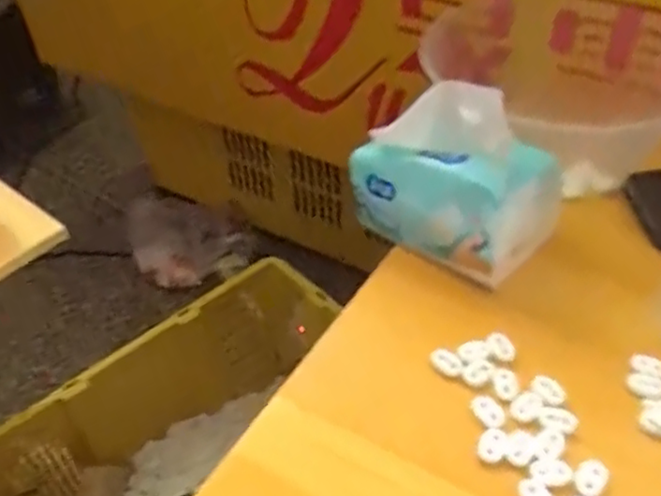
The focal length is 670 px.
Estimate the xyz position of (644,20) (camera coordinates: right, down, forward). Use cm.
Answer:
(28.9, -20.9, 61.3)

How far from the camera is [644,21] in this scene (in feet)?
2.02

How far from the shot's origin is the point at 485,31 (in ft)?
2.32

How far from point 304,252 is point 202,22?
0.55 meters

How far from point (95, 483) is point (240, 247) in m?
0.50

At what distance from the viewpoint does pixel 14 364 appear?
1188 mm

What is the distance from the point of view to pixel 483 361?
44.8 cm

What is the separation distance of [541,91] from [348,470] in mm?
523

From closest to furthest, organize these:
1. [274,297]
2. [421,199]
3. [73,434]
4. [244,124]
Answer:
[421,199] < [73,434] < [274,297] < [244,124]

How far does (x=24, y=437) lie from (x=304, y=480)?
50.6 cm

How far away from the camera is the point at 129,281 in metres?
1.27

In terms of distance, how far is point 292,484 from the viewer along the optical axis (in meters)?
0.40

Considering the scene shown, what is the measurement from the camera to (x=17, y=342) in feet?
3.88

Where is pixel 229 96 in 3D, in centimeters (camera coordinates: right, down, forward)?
(-15.6, -23.4, 103.3)

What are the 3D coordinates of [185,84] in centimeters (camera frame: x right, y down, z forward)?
(-21.2, -23.9, 97.7)

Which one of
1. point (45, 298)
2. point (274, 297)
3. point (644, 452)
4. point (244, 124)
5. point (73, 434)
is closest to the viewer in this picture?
point (644, 452)

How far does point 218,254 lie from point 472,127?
2.635 feet

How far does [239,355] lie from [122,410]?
17.0 cm

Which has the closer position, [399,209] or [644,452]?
[644,452]

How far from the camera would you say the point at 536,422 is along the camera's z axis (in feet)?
1.36

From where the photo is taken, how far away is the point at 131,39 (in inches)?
31.17

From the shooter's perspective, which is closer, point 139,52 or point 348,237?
point 139,52

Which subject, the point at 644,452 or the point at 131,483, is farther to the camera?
the point at 131,483
